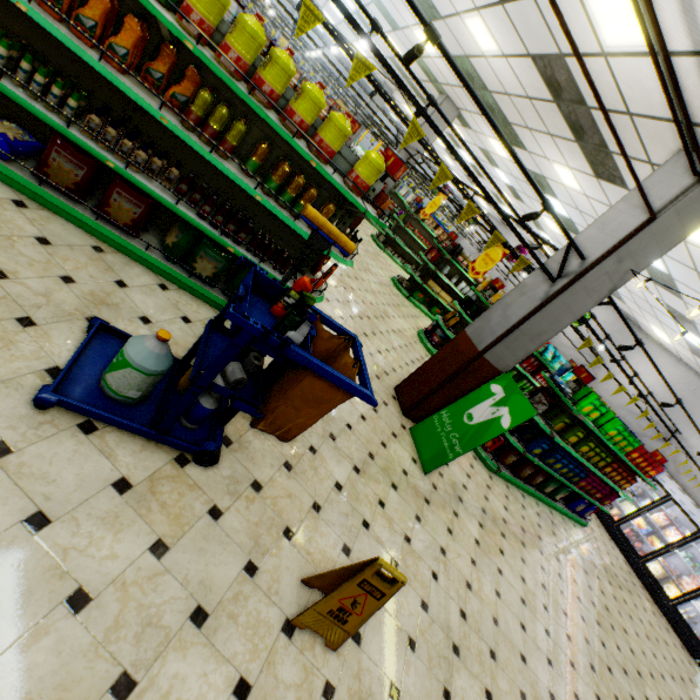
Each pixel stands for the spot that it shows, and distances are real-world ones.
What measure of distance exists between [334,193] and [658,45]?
11.8 ft

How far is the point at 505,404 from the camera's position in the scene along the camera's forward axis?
5.05 meters

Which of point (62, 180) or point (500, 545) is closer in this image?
point (62, 180)

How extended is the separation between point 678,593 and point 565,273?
9910 mm

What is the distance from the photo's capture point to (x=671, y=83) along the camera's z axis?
13.0 ft

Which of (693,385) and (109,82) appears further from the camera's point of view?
(693,385)

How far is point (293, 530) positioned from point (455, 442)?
292 cm

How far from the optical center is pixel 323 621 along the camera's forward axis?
2476 millimetres

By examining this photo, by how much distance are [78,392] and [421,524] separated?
3616mm

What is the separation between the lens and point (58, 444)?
2.24 m

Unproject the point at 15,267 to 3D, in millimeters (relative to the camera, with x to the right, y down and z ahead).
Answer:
(-2456, -609, 2841)

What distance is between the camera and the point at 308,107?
3379 mm

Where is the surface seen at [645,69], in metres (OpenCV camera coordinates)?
(3.30, -3.13, 4.13)

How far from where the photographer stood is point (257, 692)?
82.4 inches

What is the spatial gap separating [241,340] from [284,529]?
165cm

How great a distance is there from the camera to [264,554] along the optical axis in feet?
8.80

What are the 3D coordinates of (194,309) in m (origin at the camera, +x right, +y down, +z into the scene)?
(-1.63, -0.43, 4.01)

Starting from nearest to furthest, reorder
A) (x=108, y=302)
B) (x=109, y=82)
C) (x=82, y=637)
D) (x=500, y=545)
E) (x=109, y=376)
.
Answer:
(x=82, y=637), (x=109, y=376), (x=108, y=302), (x=109, y=82), (x=500, y=545)

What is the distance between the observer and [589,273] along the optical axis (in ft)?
15.7

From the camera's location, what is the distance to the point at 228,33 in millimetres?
3089

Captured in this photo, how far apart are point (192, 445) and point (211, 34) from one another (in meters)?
3.25

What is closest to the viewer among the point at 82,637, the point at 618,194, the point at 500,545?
the point at 82,637

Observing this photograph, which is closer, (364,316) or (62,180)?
(62,180)
